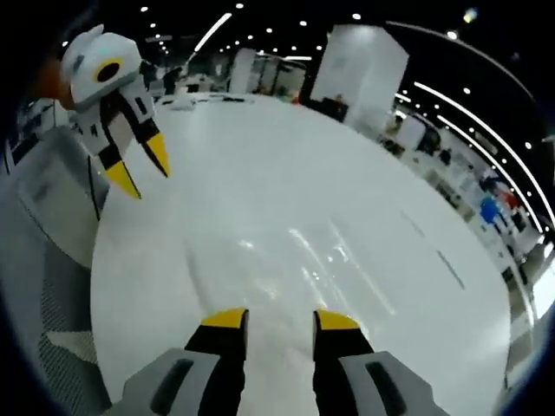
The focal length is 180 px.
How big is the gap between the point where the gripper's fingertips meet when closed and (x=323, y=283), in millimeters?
81

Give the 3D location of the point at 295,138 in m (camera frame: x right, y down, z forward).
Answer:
(0.055, -0.270, 0.555)

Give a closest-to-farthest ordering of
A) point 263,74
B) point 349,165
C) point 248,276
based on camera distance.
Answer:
point 248,276, point 349,165, point 263,74

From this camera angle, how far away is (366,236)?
27.6 cm

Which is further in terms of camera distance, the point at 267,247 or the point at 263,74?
the point at 263,74

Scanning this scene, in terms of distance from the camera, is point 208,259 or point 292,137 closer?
point 208,259

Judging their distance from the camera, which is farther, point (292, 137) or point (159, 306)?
point (292, 137)

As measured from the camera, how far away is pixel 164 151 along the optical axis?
16.3 centimetres

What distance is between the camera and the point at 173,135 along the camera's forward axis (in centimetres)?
40.3

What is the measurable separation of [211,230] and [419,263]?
0.352 metres

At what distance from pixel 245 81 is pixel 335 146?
15.157ft

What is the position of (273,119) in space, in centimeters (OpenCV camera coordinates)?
(-2.1, -44.4, 71.2)

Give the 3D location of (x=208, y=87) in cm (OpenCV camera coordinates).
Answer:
(-173.7, -331.3, 343.6)

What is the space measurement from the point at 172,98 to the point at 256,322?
139.6 cm

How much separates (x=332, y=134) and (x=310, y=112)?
597mm

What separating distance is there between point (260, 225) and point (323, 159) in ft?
1.081

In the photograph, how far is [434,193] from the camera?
65.4 cm

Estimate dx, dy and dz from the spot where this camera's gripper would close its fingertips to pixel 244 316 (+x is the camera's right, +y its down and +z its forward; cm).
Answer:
(-3.0, -0.3, -3.9)

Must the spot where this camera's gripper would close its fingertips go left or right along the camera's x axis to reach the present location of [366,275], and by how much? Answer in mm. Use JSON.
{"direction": "right", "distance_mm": 106}

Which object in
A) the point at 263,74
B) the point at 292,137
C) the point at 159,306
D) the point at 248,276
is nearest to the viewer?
the point at 159,306

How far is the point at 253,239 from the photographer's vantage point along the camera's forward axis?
8.69 inches

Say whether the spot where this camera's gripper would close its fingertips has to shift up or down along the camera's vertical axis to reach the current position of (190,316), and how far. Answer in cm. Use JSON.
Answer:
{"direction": "down", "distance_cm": 3.2}

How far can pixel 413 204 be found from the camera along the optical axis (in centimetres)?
43.8

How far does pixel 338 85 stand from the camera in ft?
6.570

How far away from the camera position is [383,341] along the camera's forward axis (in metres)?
0.149

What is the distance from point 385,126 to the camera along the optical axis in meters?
1.947

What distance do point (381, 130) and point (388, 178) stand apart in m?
2.147
